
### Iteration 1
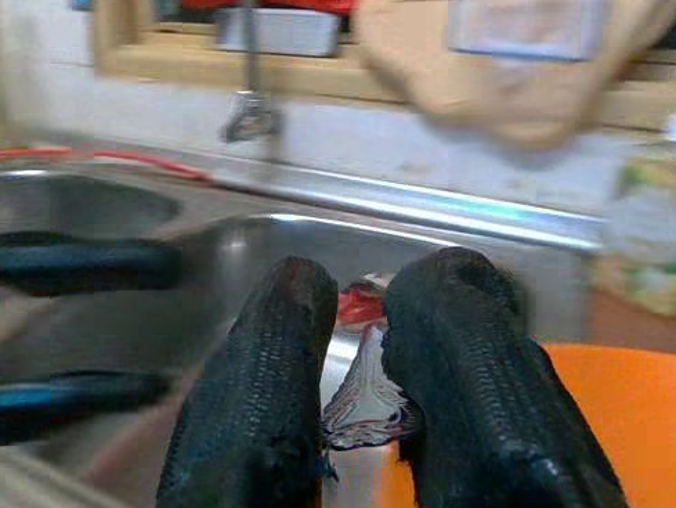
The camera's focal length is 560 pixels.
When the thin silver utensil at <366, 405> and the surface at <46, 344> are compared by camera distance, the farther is the surface at <46, 344>.

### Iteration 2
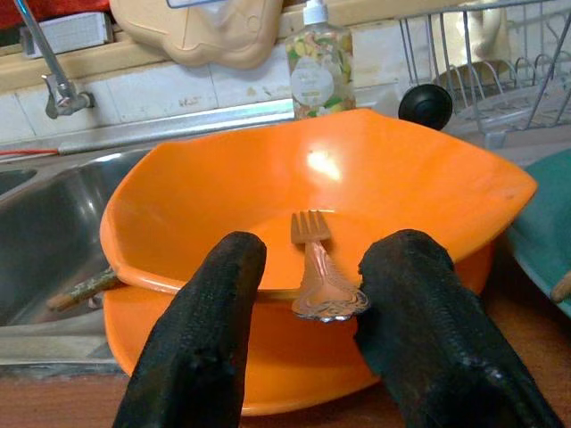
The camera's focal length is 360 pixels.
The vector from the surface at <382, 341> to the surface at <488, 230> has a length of 72 mm.
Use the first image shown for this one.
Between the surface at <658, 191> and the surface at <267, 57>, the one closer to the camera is the surface at <658, 191>.

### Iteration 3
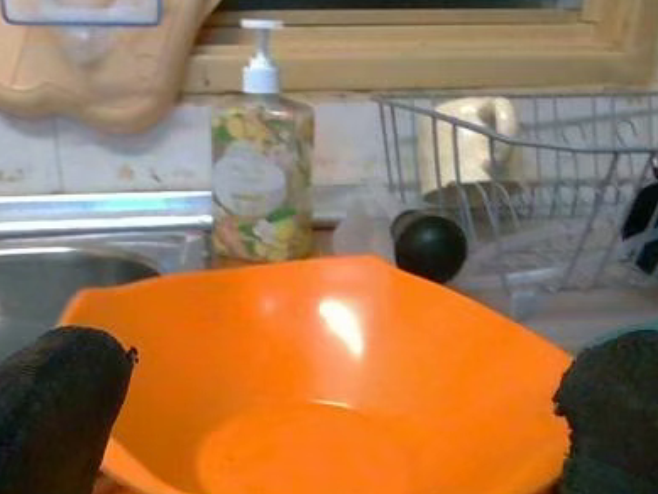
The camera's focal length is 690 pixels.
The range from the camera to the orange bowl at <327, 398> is 322 mm.
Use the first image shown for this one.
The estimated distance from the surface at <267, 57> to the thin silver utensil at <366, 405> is 663 mm.

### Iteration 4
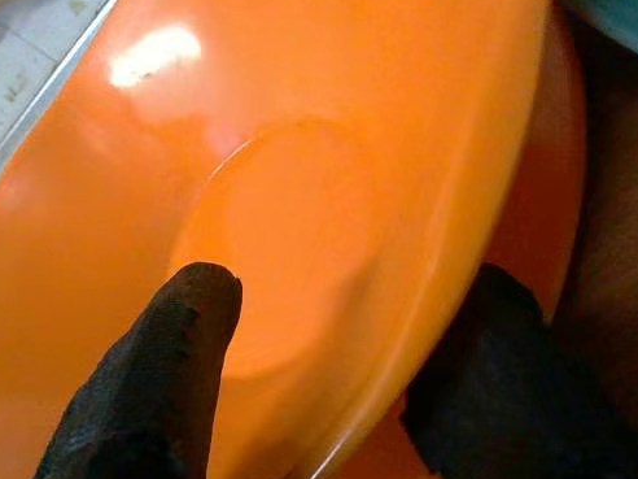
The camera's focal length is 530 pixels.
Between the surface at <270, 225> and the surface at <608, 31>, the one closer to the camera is the surface at <608, 31>.
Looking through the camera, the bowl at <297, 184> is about 181 mm away.

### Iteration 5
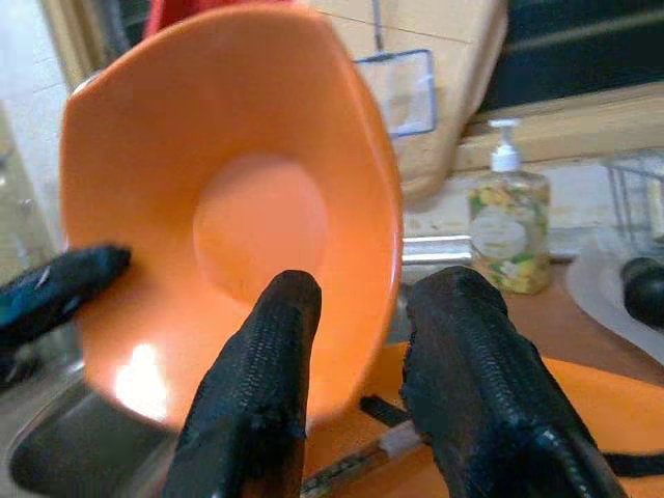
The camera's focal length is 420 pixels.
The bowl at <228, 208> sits 258 mm from the camera.
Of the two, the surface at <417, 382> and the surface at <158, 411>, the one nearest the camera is the surface at <417, 382>.
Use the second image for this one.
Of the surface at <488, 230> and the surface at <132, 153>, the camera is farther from the surface at <132, 153>.

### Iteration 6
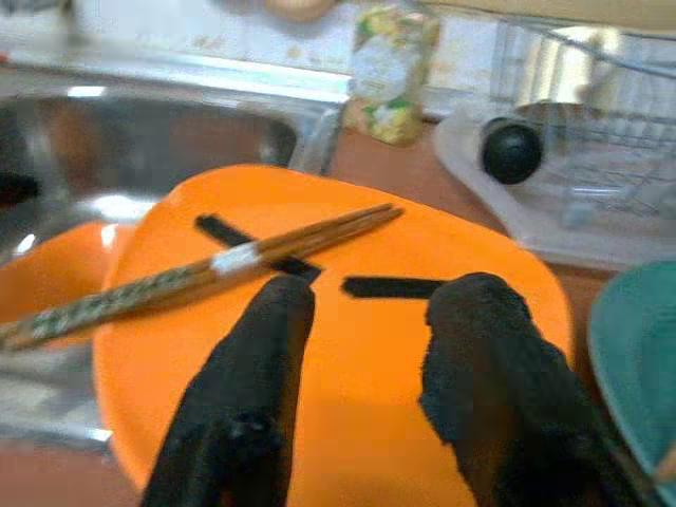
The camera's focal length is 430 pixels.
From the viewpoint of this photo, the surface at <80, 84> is 504 mm away.
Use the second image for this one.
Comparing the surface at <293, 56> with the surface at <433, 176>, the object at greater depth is the surface at <293, 56>.
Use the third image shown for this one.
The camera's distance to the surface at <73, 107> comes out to 609 mm.
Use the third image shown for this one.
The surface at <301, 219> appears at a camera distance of 551 mm.
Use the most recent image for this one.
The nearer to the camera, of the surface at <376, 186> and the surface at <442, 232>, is the surface at <442, 232>.
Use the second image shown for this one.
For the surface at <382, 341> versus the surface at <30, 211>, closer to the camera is the surface at <382, 341>.
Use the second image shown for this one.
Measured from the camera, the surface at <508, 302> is 166 mm away.
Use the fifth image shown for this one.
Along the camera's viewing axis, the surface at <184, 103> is 232 mm out.
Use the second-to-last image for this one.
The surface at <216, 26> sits 192 mm from the camera.
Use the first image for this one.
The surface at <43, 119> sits 862 mm from the camera.
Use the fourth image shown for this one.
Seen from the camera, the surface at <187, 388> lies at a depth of 65 mm.
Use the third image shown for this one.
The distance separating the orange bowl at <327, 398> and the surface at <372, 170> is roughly 389 mm.
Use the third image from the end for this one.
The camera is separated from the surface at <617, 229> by 111 mm.
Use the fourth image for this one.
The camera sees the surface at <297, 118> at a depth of 194 mm.
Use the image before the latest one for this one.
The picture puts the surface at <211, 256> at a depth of 264 mm.
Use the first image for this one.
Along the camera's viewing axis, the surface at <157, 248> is 199 mm out.
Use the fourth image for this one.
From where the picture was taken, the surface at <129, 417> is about 59 mm away.
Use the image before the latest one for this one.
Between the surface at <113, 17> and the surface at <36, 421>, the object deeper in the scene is the surface at <113, 17>.
